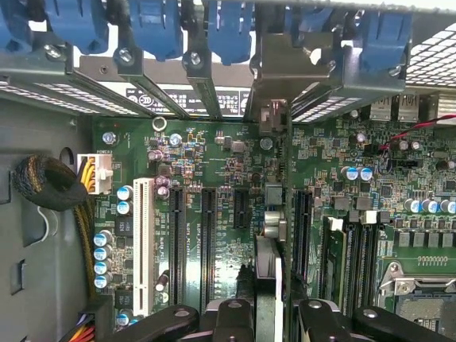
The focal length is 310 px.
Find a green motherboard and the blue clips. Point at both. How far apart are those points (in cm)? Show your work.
Green motherboard: pixel (223, 155), depth ≈ 20.3 cm
Blue clips: pixel (155, 24), depth ≈ 7.7 cm
Gap in the image plane ≈ 2.2 cm
Depth gap = 20.3 - 7.7 = 12.6 cm
Straight-line distance = √(gap in the image plane² + depth gap²) = √(2.2² + 12.6²) = 12.8 cm
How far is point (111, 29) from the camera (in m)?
0.087
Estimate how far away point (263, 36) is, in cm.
9.1
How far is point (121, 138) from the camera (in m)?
0.198
